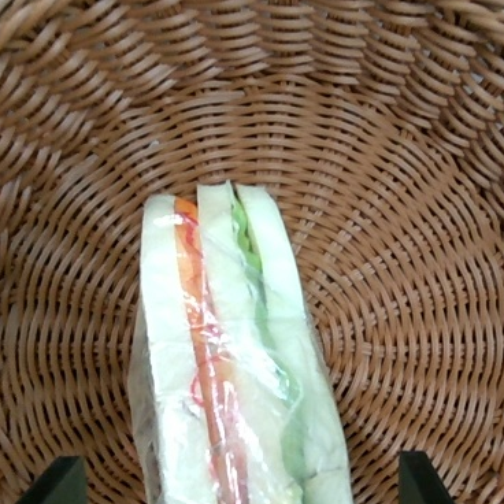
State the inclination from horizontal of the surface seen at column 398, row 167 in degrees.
5°
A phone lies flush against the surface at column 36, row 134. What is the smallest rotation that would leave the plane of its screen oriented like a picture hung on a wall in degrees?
28°
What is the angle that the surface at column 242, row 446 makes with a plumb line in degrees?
48°
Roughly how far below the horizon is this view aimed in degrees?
90°
